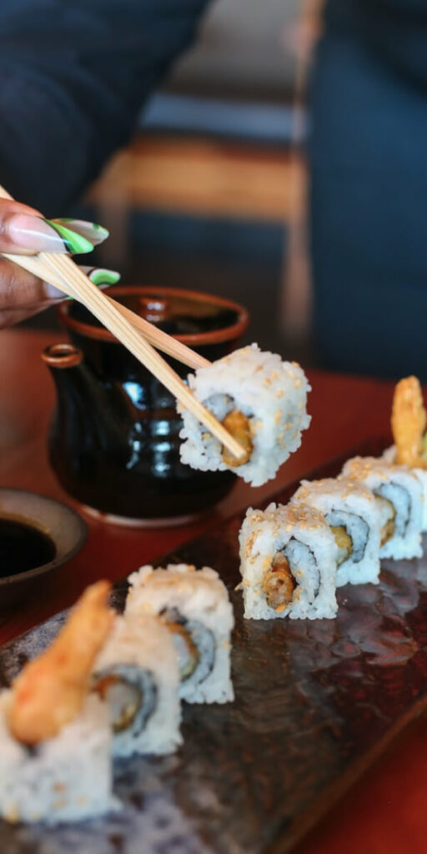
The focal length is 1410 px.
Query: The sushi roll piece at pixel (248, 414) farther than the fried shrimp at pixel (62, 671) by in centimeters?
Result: About 7.4cm
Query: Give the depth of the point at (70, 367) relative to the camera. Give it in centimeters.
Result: About 53.7cm
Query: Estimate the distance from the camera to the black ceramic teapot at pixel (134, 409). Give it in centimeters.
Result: About 54.4cm
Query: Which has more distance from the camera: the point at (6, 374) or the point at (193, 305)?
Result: The point at (6, 374)
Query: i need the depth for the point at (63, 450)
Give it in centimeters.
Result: About 55.9cm
